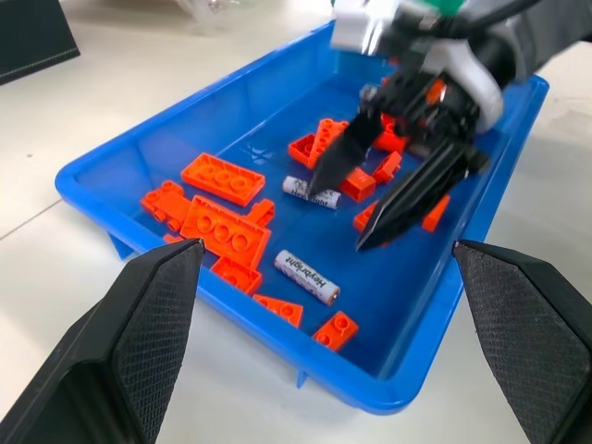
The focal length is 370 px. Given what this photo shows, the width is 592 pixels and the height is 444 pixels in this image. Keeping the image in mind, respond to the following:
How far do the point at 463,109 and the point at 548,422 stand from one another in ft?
0.607

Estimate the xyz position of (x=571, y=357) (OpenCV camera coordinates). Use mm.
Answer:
(46, 22, 60)

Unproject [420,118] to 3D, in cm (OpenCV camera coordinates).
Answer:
(7.3, -6.3, 21.2)

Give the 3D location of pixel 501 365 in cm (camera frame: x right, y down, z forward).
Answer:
(4.5, 3.1, 7.9)

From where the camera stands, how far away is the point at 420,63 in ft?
0.682

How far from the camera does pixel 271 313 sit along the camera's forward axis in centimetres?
16.1

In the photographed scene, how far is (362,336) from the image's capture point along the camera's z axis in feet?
0.704

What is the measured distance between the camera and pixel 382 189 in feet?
0.972

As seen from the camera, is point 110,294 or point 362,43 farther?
point 362,43

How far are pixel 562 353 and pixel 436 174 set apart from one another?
0.469ft

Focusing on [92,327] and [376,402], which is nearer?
[92,327]

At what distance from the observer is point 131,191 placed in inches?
9.95

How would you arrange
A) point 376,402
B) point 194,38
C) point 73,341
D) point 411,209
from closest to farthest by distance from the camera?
point 73,341
point 376,402
point 411,209
point 194,38

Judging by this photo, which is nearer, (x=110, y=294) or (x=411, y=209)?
(x=110, y=294)

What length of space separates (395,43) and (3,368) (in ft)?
0.919

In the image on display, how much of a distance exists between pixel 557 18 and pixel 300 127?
0.678ft

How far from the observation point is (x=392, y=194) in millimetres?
194

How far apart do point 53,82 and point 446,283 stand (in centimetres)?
44.5

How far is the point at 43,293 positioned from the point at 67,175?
0.253 ft

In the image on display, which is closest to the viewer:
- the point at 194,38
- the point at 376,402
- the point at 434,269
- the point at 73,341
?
the point at 73,341

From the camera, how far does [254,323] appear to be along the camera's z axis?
15.7cm

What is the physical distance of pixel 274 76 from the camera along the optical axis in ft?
1.099

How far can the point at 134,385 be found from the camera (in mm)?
62
